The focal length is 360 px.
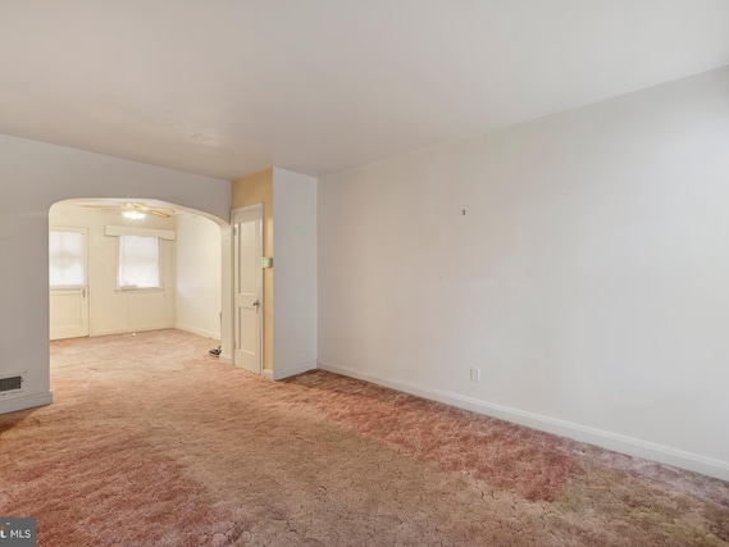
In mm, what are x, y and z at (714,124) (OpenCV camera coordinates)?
(2329, -991, 2455)

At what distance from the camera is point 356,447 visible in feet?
9.19

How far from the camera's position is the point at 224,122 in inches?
122

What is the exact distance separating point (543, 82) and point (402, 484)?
2.90 metres

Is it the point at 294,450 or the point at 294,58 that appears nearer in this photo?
the point at 294,58

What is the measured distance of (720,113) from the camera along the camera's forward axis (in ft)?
8.00

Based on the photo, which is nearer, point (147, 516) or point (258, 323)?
point (147, 516)

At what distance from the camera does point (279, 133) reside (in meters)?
3.38

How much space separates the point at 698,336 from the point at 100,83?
4449 millimetres

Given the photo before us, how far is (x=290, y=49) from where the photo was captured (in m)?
2.10

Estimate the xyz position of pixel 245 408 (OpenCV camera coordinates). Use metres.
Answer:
(-1.20, 1.35, 3.59)

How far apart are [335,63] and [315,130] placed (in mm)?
1090

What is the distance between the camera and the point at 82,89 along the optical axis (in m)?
2.53

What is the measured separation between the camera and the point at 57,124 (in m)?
3.14

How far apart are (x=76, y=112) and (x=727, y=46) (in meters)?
4.57

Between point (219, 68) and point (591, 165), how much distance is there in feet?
9.28

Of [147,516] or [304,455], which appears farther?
[304,455]

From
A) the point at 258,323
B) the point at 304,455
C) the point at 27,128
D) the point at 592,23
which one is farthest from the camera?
the point at 258,323

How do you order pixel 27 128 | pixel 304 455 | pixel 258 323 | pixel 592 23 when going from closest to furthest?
pixel 592 23, pixel 304 455, pixel 27 128, pixel 258 323

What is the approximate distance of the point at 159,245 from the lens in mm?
8255

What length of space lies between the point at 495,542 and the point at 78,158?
4944 millimetres

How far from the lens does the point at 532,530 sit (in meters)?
1.93

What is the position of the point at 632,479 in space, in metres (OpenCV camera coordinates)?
(1.76, 1.35, 2.41)
